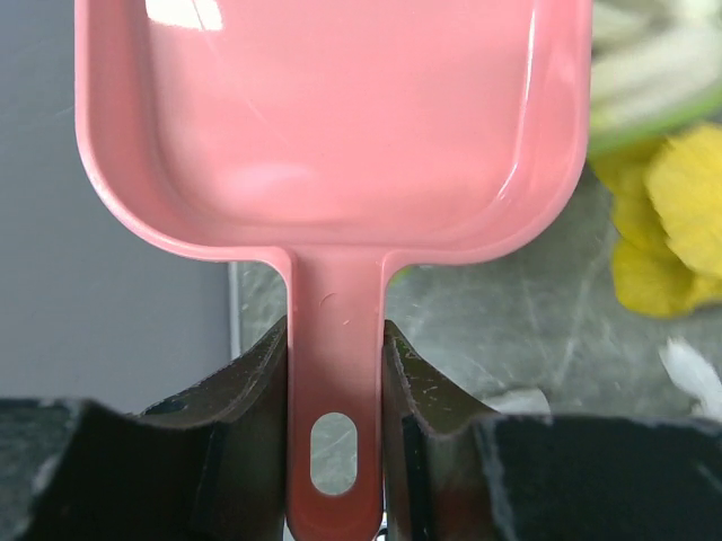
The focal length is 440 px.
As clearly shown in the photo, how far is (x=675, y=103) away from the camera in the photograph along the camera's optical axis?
0.980 feet

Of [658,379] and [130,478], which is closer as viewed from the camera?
[130,478]

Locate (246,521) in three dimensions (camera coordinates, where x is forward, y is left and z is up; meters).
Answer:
(0.077, 0.020, -0.044)

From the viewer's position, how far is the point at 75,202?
0.338 m

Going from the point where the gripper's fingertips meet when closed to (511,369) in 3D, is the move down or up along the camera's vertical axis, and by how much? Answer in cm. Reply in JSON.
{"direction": "down", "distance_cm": 6.8}

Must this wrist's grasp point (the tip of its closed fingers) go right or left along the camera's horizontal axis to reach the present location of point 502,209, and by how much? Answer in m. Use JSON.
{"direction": "right", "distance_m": 0.053}

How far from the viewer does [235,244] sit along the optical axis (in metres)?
0.137

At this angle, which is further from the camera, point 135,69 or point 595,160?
point 595,160

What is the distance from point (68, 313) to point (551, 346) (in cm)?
39.3

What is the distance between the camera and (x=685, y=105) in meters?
0.298

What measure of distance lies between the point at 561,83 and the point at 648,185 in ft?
0.644

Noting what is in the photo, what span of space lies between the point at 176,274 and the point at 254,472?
1.292ft

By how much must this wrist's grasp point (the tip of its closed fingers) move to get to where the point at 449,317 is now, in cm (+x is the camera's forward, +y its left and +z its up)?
(26.4, -9.0, -2.3)

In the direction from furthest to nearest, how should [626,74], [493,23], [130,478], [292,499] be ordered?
[626,74] > [493,23] > [292,499] > [130,478]

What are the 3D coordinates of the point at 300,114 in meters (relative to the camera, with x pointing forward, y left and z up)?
(0.142, 0.019, 0.051)

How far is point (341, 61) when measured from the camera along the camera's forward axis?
0.461 ft

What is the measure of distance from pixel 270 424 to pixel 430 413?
0.040m

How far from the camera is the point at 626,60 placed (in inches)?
11.73

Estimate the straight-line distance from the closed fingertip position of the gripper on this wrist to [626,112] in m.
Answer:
0.277

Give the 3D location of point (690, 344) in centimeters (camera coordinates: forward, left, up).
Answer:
(35.6, -27.1, -5.8)

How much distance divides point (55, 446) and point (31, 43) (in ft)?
1.288

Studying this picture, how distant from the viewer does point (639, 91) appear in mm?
298

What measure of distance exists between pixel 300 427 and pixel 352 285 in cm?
4.2

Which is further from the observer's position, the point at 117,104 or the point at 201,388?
the point at 117,104

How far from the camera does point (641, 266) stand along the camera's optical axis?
0.355 m

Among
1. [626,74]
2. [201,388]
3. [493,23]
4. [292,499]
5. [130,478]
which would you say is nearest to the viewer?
[130,478]

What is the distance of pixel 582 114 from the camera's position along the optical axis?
12.2 centimetres
